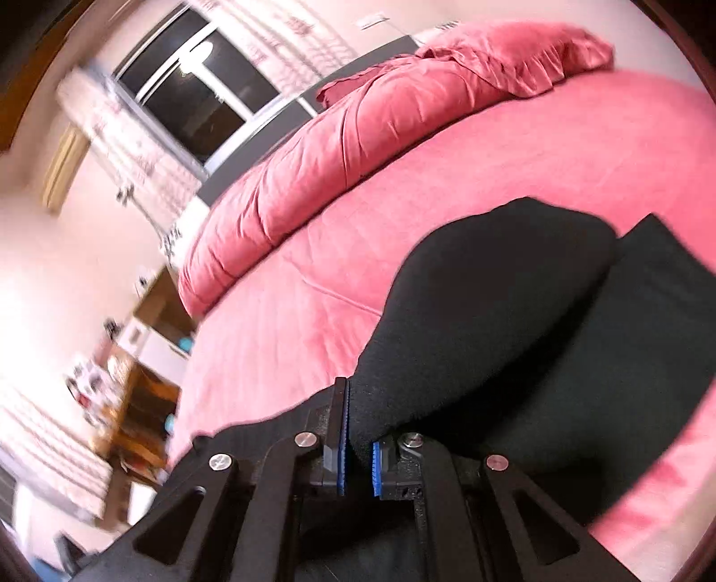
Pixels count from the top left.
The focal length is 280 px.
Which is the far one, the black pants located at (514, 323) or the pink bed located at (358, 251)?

The pink bed.

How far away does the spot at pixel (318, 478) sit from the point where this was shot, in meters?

Approx. 0.061m.

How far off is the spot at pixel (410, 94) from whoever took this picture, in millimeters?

Approx. 492mm.

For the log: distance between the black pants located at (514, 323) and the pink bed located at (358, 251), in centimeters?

Approx. 34.2cm.

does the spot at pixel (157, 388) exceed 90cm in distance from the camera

Yes.

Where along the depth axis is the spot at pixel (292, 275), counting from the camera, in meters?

Approx. 0.532m.

